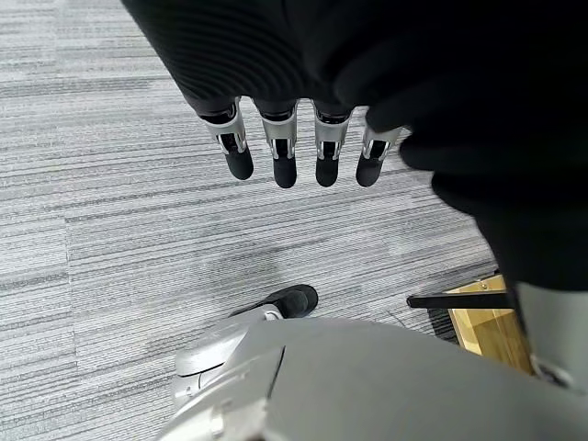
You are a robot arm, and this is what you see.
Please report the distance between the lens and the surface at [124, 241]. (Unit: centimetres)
55.0
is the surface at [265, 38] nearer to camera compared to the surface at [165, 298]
Yes
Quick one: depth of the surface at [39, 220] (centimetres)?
53.2
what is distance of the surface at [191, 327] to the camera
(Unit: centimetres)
54.2
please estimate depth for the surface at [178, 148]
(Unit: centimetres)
60.4
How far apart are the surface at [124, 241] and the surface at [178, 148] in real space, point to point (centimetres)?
21.7
